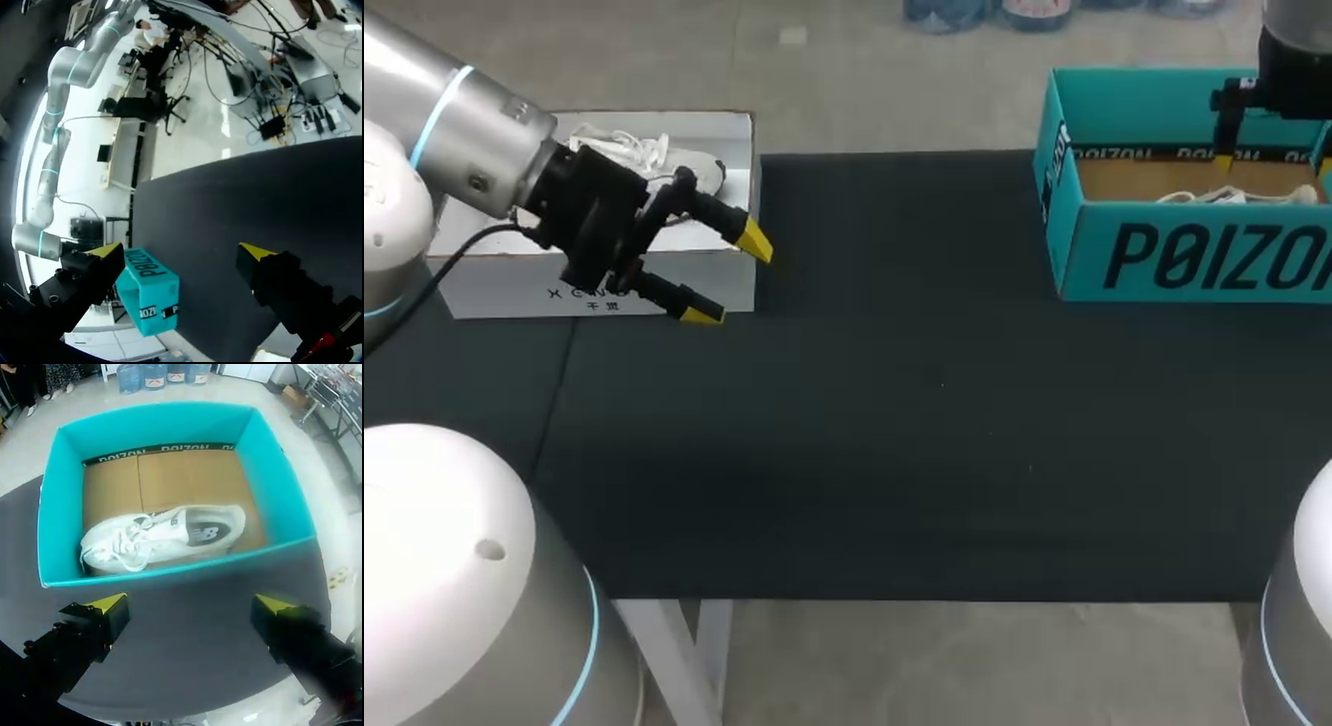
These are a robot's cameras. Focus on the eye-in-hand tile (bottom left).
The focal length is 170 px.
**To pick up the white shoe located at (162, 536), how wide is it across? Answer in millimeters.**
71 millimeters

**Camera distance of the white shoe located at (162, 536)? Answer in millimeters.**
240 millimeters

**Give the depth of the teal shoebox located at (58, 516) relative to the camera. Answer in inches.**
9 inches

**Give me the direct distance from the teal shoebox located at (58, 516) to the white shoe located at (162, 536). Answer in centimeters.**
18 centimeters

